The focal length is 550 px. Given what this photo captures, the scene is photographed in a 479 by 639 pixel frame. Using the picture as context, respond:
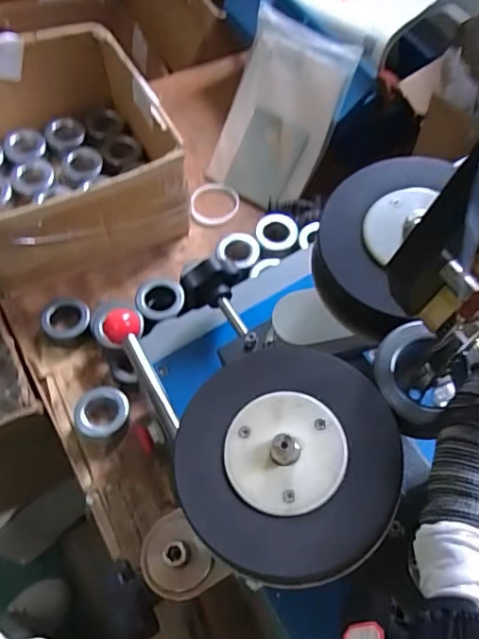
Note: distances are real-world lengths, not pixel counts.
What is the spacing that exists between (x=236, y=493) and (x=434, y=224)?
181 mm

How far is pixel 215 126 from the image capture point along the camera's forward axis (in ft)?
3.296

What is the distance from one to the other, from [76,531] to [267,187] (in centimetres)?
87.8

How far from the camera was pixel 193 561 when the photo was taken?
1.297 feet

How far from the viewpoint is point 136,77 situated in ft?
2.668

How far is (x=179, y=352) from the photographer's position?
598 millimetres

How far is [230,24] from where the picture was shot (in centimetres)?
105.7

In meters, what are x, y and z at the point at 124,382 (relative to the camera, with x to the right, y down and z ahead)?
(-0.155, 0.086, 0.754)

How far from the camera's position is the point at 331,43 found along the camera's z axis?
822 millimetres

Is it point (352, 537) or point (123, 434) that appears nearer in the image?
point (352, 537)

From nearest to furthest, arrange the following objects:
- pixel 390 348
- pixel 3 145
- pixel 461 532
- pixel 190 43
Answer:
pixel 461 532 → pixel 390 348 → pixel 3 145 → pixel 190 43

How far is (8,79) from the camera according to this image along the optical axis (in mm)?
866

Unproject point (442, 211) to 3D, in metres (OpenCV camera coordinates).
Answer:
(0.096, -0.051, 0.257)

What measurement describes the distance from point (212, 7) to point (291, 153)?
0.377m

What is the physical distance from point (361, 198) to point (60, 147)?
2.286 feet

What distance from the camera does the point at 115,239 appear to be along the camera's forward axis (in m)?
0.818

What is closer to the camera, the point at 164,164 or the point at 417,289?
the point at 417,289

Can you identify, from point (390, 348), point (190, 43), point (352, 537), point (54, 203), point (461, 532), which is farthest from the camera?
point (190, 43)

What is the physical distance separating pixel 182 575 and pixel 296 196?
0.661 meters

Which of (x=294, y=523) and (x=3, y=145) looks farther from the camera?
(x=3, y=145)

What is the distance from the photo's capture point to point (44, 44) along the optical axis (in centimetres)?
86.3

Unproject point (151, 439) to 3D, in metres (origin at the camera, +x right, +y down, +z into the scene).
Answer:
(-0.103, 0.142, 0.656)

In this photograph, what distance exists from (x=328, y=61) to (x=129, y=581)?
75.8 cm
